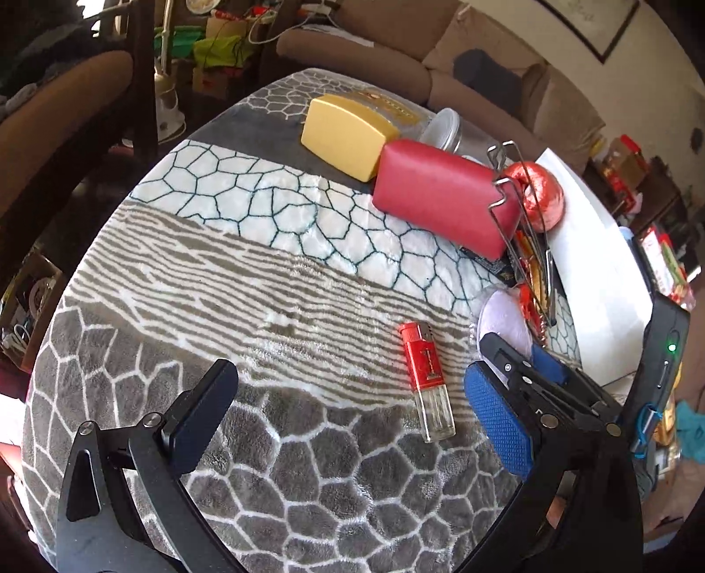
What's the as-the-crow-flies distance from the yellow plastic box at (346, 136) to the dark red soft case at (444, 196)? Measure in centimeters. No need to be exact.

About 10 centimeters

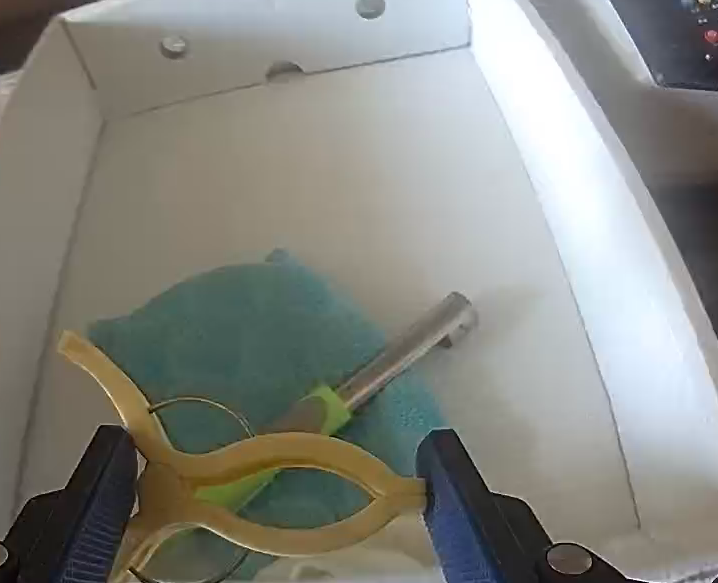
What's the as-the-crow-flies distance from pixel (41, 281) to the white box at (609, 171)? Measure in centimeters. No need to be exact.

About 31 centimeters

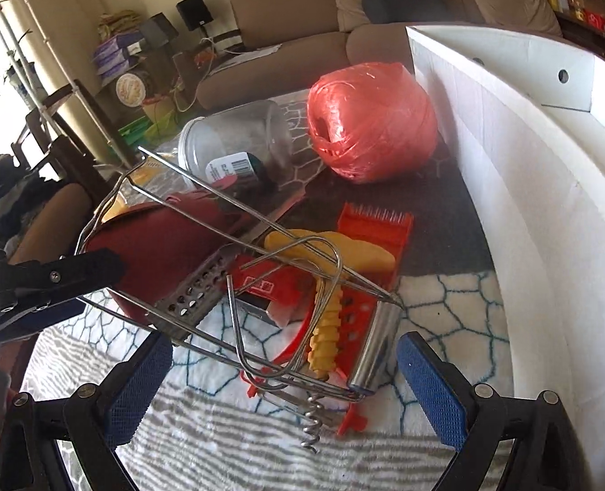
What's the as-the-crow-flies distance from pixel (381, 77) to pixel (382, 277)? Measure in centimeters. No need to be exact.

About 13 centimeters

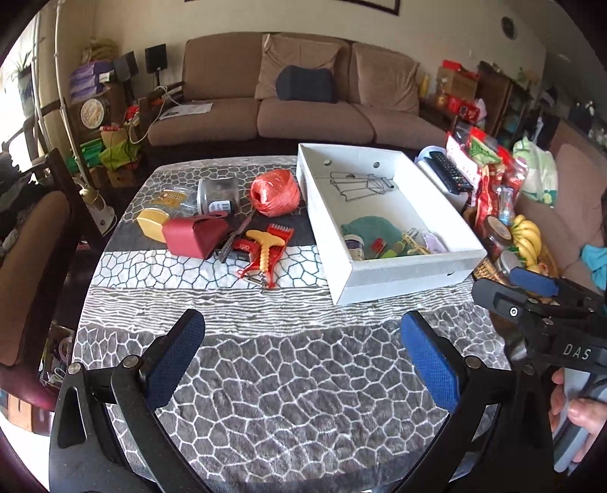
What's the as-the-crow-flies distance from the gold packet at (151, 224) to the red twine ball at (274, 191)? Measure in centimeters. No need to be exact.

About 26 centimeters

